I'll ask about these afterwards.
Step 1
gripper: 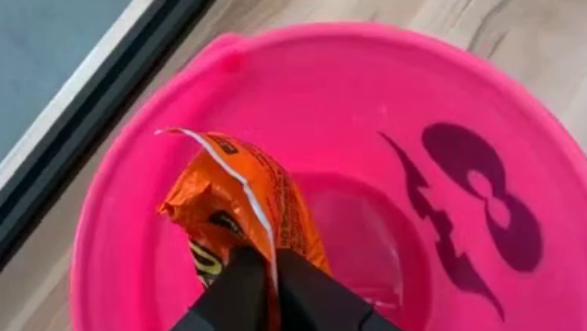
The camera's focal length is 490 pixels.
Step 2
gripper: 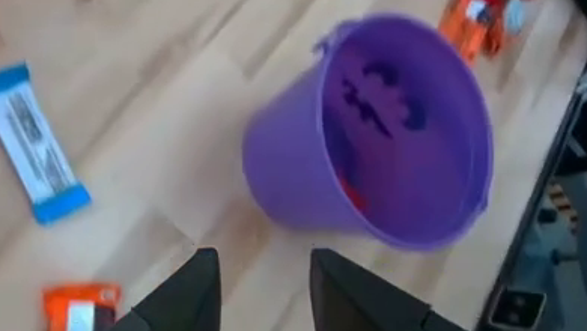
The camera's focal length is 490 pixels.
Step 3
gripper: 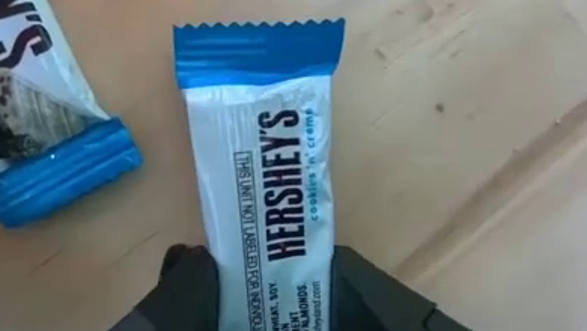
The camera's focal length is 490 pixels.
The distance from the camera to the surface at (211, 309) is 3.1 in.
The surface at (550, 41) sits 4.6 in from the camera.
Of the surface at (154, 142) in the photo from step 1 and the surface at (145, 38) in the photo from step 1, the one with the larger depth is the surface at (145, 38) in the photo from step 1.
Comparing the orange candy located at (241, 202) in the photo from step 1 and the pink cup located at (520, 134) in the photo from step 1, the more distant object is the pink cup.
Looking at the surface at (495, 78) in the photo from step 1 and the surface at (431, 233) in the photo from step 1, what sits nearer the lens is the surface at (495, 78) in the photo from step 1.
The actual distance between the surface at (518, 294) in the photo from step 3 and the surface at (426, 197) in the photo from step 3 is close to 1.3 in.
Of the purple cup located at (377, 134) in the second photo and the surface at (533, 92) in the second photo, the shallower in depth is the purple cup located at (377, 134) in the second photo.
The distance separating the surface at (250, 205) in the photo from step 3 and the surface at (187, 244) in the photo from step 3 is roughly 0.8 in.
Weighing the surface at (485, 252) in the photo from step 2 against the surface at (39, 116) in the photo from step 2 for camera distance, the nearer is the surface at (39, 116) in the photo from step 2.
